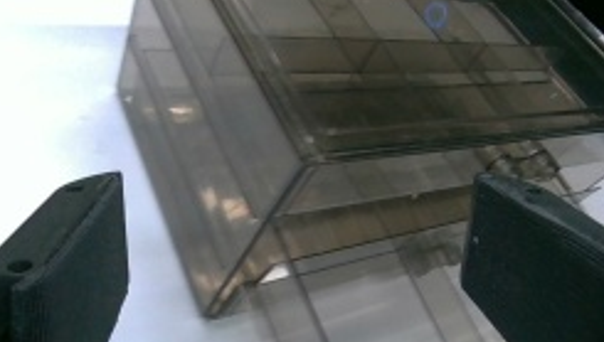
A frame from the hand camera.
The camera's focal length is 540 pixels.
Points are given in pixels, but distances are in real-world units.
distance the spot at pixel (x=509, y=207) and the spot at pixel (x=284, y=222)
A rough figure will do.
9 cm
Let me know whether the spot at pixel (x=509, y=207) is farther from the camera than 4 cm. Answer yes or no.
yes
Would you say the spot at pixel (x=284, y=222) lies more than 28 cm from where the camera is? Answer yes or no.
no
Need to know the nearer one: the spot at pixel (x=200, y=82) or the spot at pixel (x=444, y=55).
the spot at pixel (x=200, y=82)
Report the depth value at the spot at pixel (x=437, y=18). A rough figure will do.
29 cm
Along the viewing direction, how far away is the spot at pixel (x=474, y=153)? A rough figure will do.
20 cm
